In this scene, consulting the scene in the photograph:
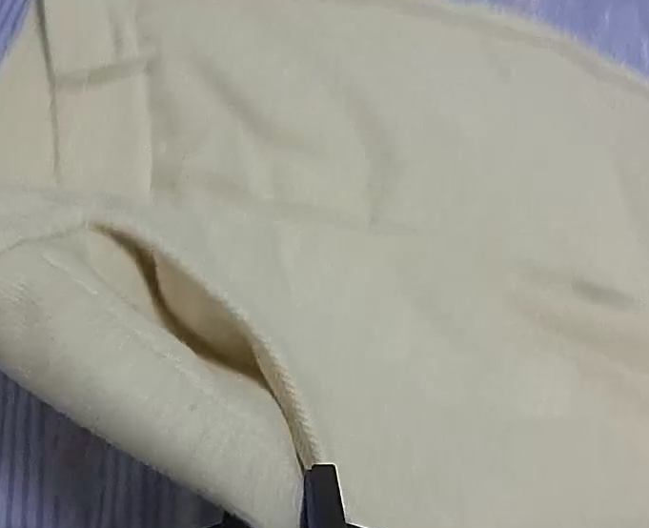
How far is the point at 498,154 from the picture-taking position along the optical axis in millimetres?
333

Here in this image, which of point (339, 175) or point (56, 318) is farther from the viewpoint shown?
point (339, 175)

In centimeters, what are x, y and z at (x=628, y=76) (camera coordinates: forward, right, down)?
(44.2, 26.3, -16.8)

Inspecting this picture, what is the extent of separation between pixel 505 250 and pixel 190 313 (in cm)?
20.1

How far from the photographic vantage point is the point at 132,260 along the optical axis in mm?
157

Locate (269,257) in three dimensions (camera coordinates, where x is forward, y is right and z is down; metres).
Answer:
(0.254, -0.024, -0.003)

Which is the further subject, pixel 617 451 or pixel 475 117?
pixel 475 117

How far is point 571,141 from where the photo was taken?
0.36m

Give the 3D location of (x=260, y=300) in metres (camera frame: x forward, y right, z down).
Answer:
(0.244, -0.027, 0.015)

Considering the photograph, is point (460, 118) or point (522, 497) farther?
point (460, 118)

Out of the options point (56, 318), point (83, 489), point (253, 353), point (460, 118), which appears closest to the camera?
point (56, 318)

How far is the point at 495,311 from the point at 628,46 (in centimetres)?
36.2

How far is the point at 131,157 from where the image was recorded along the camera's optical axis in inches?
10.10

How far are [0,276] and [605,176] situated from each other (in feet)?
1.21

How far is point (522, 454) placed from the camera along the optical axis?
0.867 ft

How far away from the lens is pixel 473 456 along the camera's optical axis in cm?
25.7

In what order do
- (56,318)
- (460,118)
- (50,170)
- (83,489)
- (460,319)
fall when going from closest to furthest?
(56,318) → (83,489) → (50,170) → (460,319) → (460,118)

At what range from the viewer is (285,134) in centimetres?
28.7

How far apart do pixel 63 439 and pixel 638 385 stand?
0.30 m

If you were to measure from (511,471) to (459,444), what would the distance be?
32 mm

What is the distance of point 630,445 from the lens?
11.21 inches

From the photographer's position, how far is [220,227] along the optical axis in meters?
0.25

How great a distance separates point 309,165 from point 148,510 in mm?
174
